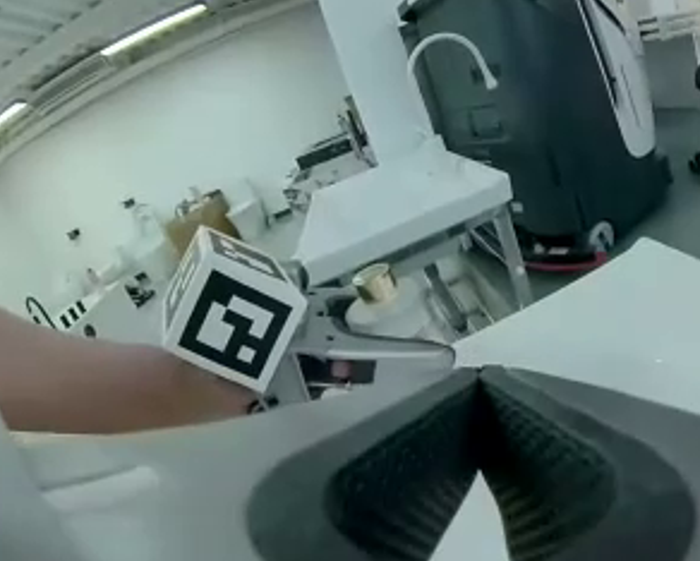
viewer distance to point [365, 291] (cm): 29
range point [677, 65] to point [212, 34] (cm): 475
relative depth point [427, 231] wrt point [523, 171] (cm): -25
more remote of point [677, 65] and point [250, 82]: point [250, 82]
